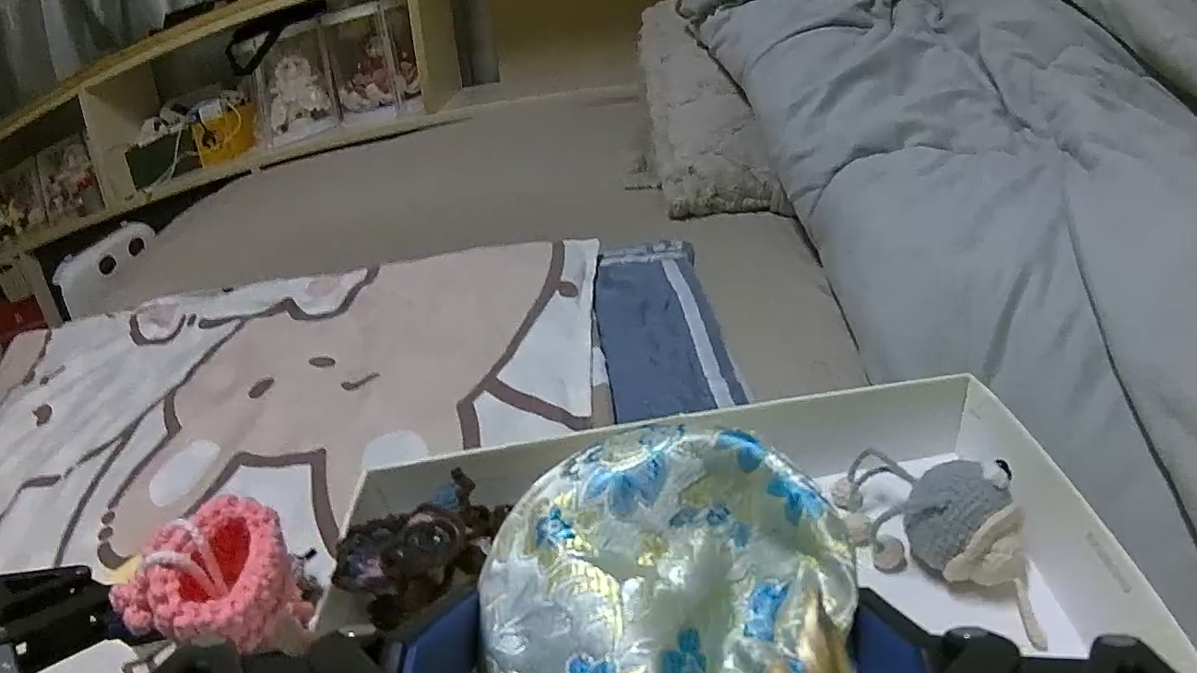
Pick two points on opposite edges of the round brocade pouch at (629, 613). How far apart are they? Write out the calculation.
Actual size: about 7.1 cm
Endpoints: (481, 641), (855, 573)
Apparent size = sqrt((855 - 481)^2 + (641 - 573)^2) = 380 px
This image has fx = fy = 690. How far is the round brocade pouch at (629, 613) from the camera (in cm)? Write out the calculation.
Distance = focal length * actual size / apparent size = 690 * 7.1 / 380 = 12.9 cm
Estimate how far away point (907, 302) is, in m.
0.402
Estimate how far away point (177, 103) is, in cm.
101.4
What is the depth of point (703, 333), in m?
0.469
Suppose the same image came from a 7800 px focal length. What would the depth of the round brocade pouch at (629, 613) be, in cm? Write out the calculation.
Distance = focal length * actual size / apparent size = 7800 * 7.1 / 380 = 145.7 cm
